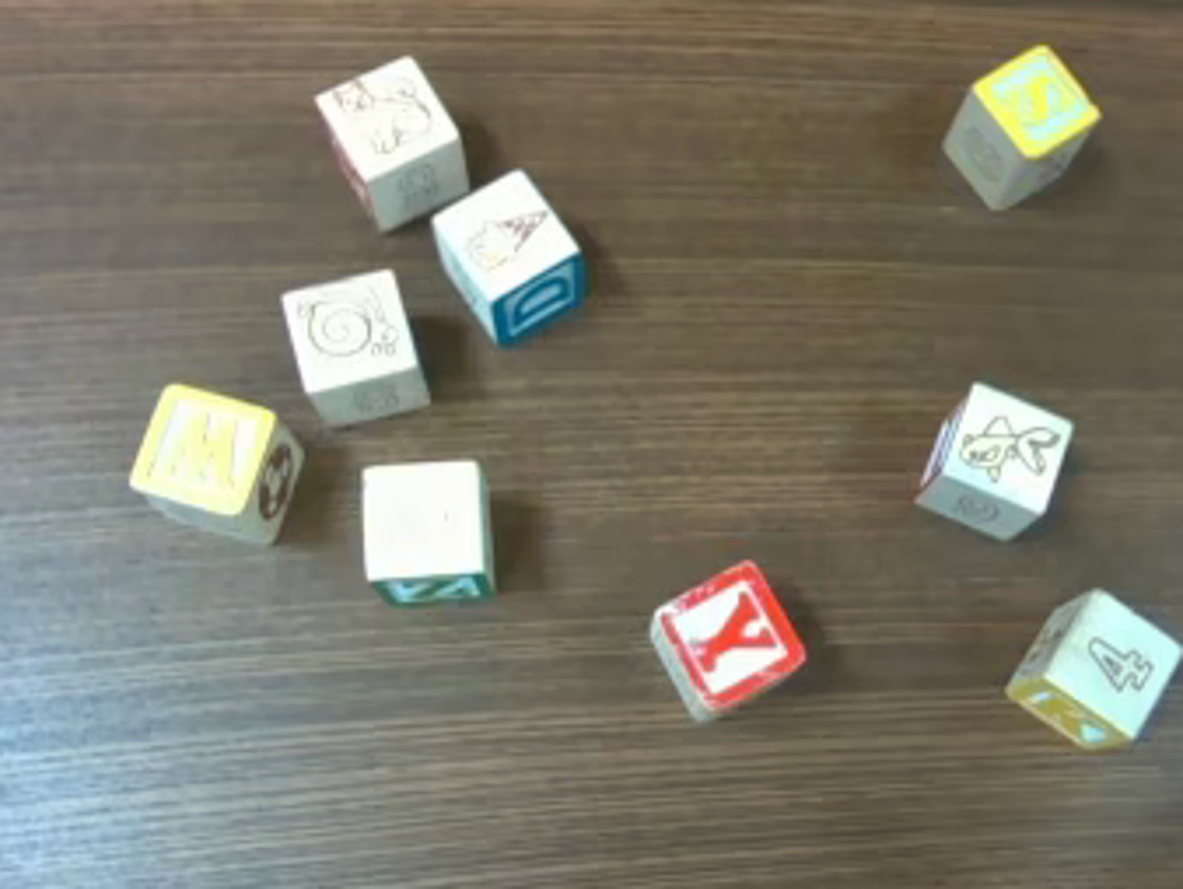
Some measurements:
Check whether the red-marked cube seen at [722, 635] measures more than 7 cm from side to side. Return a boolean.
False
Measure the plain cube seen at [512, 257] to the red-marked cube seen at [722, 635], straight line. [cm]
11.9
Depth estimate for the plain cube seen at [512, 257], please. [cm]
30.9
